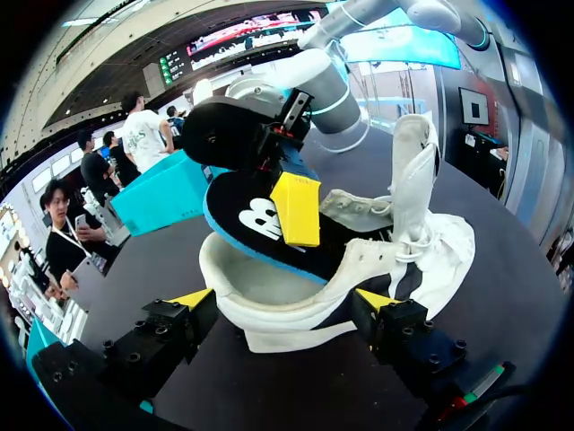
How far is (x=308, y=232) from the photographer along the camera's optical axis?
10.1 centimetres

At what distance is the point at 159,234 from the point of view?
1.359ft

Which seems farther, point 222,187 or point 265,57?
point 265,57

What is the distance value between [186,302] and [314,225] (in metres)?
0.076

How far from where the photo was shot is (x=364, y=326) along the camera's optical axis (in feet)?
0.273

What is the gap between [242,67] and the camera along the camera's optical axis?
4536 millimetres

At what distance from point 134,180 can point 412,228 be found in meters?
0.726

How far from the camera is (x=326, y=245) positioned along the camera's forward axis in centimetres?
11.7

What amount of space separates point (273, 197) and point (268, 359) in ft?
0.520

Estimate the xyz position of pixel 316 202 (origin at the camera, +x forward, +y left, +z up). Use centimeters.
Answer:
(10.6, -1.7, 1.0)

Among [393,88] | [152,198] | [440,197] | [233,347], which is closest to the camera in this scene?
[233,347]

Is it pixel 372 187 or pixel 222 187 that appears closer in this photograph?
pixel 222 187

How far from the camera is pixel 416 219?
104 mm

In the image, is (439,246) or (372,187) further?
(372,187)

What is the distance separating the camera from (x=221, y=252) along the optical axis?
0.135 m

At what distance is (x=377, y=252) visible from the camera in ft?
0.346

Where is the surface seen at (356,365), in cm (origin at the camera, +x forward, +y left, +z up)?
(12.6, -6.5, -13.3)

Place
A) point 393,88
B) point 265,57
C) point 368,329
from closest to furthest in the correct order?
point 368,329
point 393,88
point 265,57

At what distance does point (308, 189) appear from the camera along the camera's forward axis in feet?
0.346

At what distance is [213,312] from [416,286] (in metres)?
0.148

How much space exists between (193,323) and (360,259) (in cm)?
9.4

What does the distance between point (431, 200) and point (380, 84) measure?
13.536ft

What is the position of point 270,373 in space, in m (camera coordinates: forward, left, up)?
(0.140, 0.014, -0.148)
